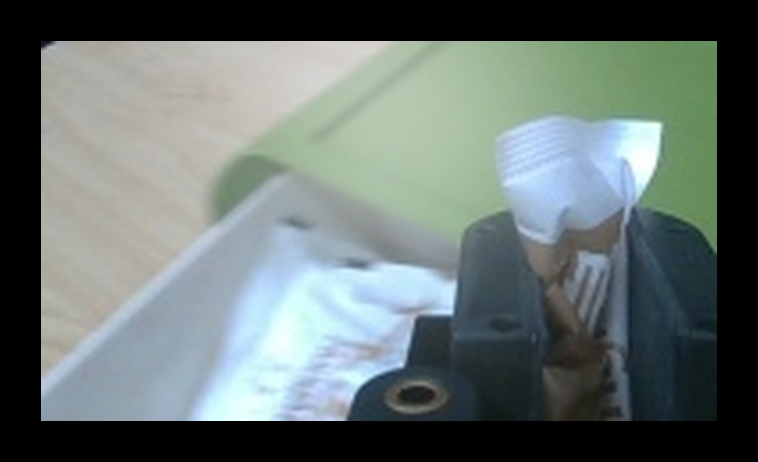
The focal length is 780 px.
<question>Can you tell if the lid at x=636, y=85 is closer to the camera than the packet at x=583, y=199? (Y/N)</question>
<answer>N.</answer>
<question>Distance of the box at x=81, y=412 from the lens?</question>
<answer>19.4cm.</answer>
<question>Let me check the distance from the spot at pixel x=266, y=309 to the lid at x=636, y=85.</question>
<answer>12.1cm.</answer>
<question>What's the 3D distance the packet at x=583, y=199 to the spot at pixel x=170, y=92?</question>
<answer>42.2cm.</answer>
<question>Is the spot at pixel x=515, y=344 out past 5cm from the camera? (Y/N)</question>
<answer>Y.</answer>
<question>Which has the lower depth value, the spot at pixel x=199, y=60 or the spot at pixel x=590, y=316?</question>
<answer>The spot at pixel x=590, y=316.</answer>
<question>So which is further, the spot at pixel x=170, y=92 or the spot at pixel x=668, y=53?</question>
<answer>The spot at pixel x=170, y=92.</answer>
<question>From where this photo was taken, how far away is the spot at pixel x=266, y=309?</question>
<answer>21.9cm.</answer>
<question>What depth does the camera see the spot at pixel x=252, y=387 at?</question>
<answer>21.1cm.</answer>
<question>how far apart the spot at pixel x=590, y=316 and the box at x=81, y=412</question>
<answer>14.2cm.</answer>
